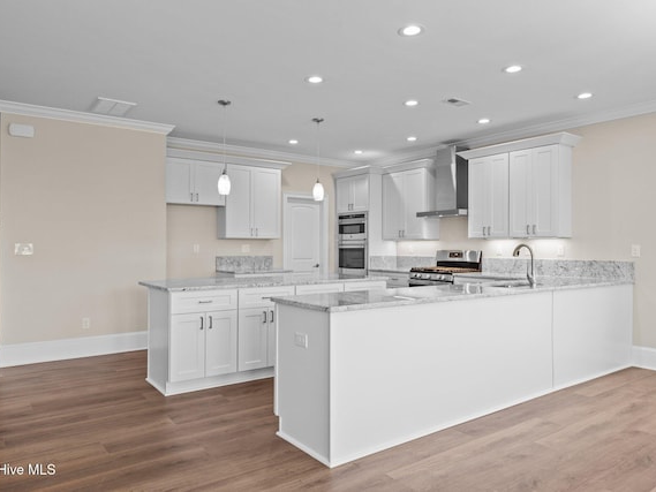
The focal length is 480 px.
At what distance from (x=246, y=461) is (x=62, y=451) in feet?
3.70

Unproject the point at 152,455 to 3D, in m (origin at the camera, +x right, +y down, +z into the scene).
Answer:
(-1.02, 1.22, 2.75)

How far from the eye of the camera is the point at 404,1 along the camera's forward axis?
9.11 ft

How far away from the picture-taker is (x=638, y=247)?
4.90m

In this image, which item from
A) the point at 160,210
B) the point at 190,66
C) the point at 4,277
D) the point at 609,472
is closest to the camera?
the point at 609,472

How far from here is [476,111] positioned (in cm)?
501

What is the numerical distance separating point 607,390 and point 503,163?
2.76 m

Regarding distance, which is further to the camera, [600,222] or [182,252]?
[182,252]

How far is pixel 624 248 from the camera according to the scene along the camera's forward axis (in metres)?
5.00

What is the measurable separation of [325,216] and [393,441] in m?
5.33

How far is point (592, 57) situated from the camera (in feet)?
11.8

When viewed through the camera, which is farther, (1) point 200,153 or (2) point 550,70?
(1) point 200,153

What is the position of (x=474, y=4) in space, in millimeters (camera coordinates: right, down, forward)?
(857, -1419, 2804)

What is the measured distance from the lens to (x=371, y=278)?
495cm

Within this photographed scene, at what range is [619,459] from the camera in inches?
110

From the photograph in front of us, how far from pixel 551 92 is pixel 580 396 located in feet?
8.83

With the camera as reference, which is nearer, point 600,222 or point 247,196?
point 600,222

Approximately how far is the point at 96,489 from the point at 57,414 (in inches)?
53.4

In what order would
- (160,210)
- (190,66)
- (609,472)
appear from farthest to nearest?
(160,210)
(190,66)
(609,472)

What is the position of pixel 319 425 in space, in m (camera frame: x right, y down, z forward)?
(-0.05, 1.03, 2.72)

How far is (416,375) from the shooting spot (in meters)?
3.03

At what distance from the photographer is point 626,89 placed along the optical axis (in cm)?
434

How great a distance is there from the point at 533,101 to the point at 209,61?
3.11m
